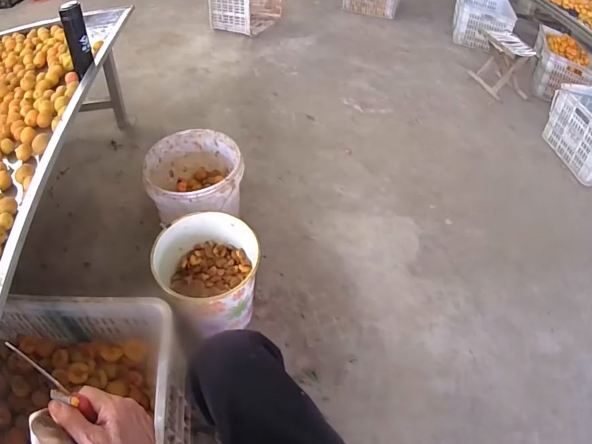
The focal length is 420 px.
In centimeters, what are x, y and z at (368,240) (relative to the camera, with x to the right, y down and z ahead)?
(21.1, 5.3, 120.1)

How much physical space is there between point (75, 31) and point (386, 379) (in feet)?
3.88

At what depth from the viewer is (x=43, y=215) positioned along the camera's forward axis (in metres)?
1.27

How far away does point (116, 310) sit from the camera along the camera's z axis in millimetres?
732

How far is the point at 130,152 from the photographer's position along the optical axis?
1.42 meters

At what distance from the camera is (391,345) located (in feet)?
3.16

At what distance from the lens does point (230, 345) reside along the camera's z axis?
487mm

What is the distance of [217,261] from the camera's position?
94.0cm

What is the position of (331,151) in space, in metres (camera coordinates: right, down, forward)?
(0.127, -0.251, 1.460)

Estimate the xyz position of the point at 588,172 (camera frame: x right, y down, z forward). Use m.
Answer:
(1.158, -0.193, 1.335)

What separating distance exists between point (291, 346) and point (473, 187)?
84.3 cm

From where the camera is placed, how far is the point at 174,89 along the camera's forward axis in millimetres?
1692

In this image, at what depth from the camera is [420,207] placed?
1.31 m

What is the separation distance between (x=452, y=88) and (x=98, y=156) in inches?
62.38

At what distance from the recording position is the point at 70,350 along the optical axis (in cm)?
79.5

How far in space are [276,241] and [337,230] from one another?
7.30 inches
